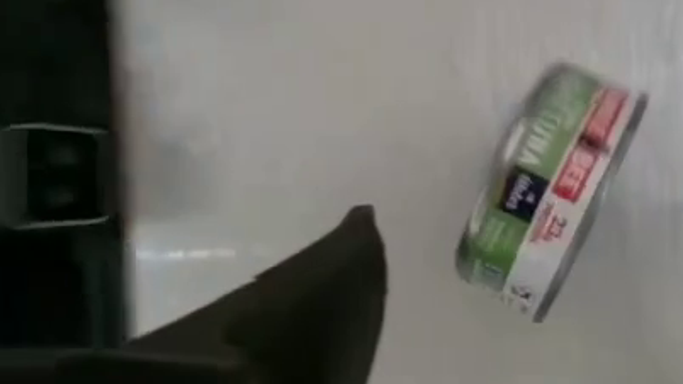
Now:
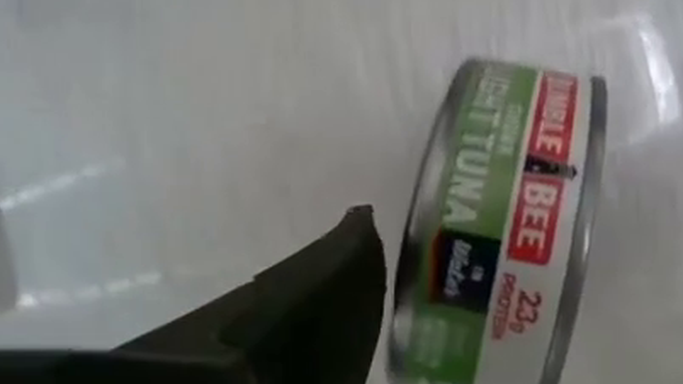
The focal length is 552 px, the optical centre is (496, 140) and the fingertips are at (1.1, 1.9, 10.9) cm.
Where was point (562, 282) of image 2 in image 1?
[582, 216]
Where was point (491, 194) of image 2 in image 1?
[551, 151]
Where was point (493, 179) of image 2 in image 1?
[554, 143]
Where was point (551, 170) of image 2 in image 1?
[593, 146]
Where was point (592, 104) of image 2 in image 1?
[634, 110]
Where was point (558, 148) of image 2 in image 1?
[601, 133]
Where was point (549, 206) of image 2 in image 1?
[586, 167]
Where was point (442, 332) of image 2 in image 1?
[499, 230]
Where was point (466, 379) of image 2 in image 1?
[506, 266]
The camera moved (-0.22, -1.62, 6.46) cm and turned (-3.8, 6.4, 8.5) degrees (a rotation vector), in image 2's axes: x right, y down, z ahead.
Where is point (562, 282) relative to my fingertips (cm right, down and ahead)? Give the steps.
Match in image 1: (582, 216)
Lens distortion: small
Without the rotation = (582, 216) rotated by (3.8, -6.4, -8.5) degrees = (527, 170)
Shift in y = 170 - 282 = -112 px
Pixels from centre = 170 - 140 = 30 px
Depth = (focal length · move down - pixels from centre · move ahead) / shift = (552 · (-1.62) - 30 · 6.46) / (-112) = (-894.24 - 193.8) / (-112) = -1088.04 / (-112) = 9.7 cm
Right of the camera = (x - centre x) · depth / focal length = (562 - 496) · 9.7 / 552 = 1.2 cm
Down from the camera = (y - centre y) · depth / focal length = (282 - 140) · 9.7 / 552 = 2.5 cm
From the fingertips = (right, down, depth) - fingertips = (1.2, 2.5, 9.7) - (1.1, 1.9, 10.9) = (0.1, 0.6, -1.2) cm
Between the fingers? yes
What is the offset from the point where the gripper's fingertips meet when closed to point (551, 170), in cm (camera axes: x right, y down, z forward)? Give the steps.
Match in image 1: (593, 146)
Lens distortion: small
Without the rotation = (593, 146) rotated by (3.8, -6.4, -8.5) degrees = (528, 100)
Shift in y = 100 - 170 = -70 px
Pixels from centre = 100 - 140 = -40 px
Depth = (focal length · move down - pixels from centre · move ahead) / shift = (552 · (-1.62) - (-40) · 6.46) / (-70) = (-894.24 - (-258.4)) / (-70) = -635.84 / (-70) = 9.1 cm
Right of the camera = (x - centre x) · depth / focal length = (551 - 496) · 9.1 / 552 = 0.9 cm
Down from the camera = (y - centre y) · depth / focal length = (170 - 140) · 9.1 / 552 = 0.5 cm
From the fingertips = (right, down, depth) - fingertips = (0.9, 0.5, 9.1) - (1.1, 1.9, 10.9) = (-0.2, -1.4, -1.8) cm
Between the fingers? no
